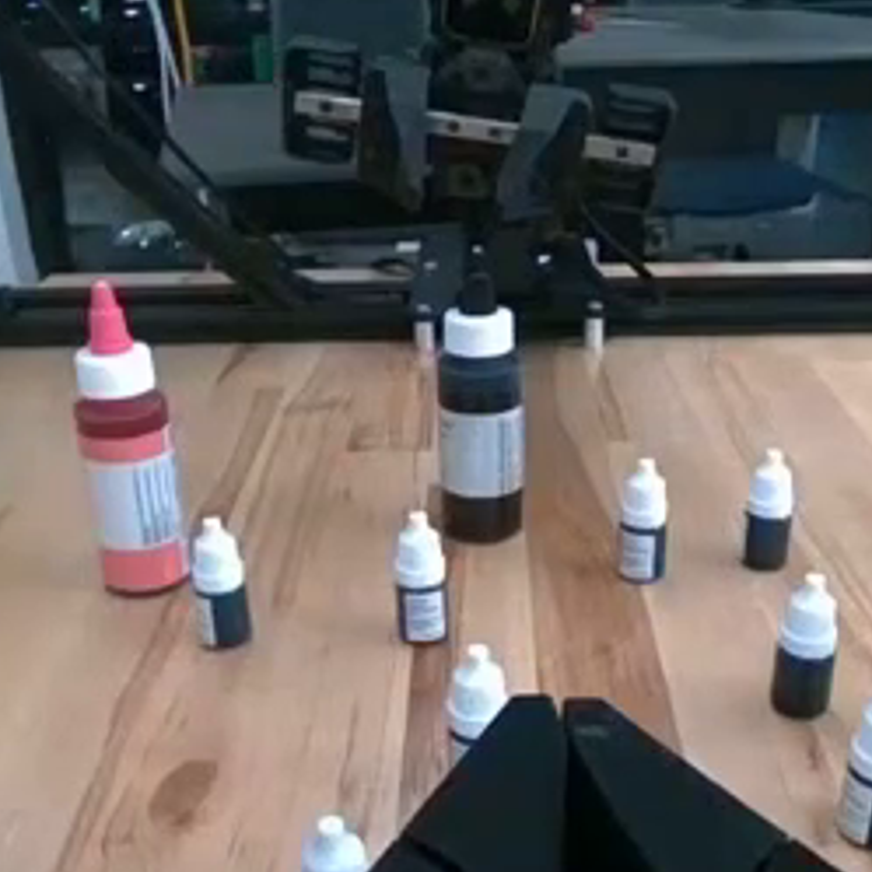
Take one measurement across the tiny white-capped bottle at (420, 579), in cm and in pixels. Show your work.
Actual size ~ 4.7 cm
Opposite edges: (420, 513), (420, 642)
Size in pixels = 642 - 513 = 129 px
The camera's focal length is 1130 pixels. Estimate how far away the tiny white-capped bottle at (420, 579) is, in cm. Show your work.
Distance from the camera = focal length * actual size / size in pixels = 1130 * 4.7 / 129 = 41.2 cm
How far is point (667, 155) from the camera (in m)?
0.535
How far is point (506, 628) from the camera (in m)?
0.418
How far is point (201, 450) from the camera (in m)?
0.577
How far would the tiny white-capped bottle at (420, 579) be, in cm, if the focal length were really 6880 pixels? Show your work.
Distance from the camera = focal length * actual size / size in pixels = 6880 * 4.7 / 129 = 250.7 cm
